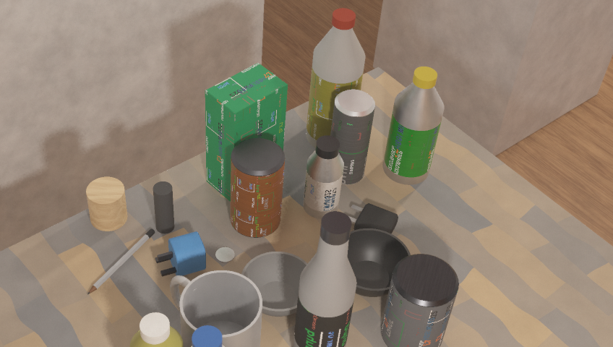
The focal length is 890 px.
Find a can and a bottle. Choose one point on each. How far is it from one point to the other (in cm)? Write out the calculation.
Can: pixel (353, 131), depth: about 115.6 cm
Bottle: pixel (413, 129), depth: about 116.8 cm
Offset in the image plane: about 8.0 cm
Depth offset = 116.8 - 115.6 = 1.2 cm
Straight-line distance = sqrt(offset in the image plane^2 + depth offset^2) = sqrt(8.0^2 + 1.2^2) = 8.1 cm
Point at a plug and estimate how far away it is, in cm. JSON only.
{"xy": [184, 255], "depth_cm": 107.3}
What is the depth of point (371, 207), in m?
1.18
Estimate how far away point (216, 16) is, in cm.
157.2
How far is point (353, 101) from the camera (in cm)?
115.2
